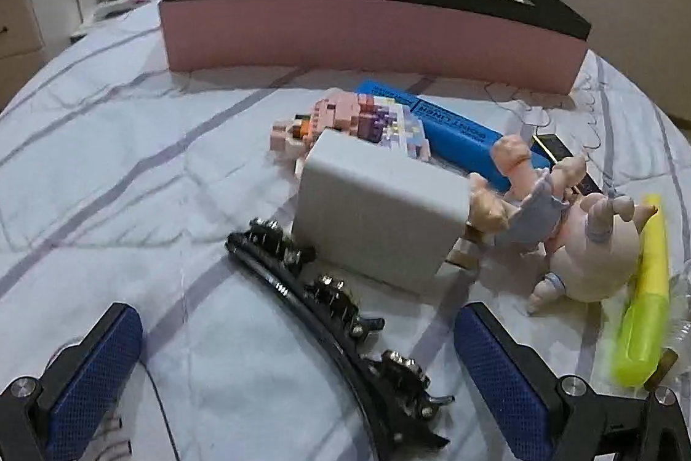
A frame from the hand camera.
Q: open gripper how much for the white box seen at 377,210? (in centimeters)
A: 4.8cm
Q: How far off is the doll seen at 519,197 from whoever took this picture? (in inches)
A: 4.4in
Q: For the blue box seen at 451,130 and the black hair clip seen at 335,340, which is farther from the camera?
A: the blue box
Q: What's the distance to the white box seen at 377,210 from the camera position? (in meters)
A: 0.103m
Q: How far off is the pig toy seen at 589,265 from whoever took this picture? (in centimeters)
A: 9.6cm
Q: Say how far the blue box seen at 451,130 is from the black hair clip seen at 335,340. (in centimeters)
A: 10.8cm
